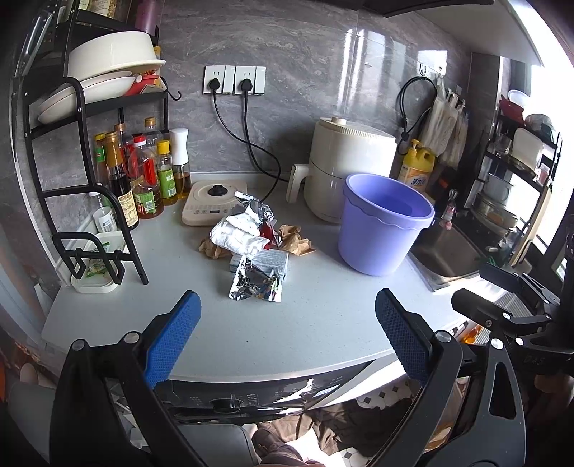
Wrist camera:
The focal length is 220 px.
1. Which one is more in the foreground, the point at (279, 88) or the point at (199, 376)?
point at (199, 376)
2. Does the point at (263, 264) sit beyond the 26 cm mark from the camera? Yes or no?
Yes
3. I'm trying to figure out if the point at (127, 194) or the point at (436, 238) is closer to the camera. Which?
point at (127, 194)
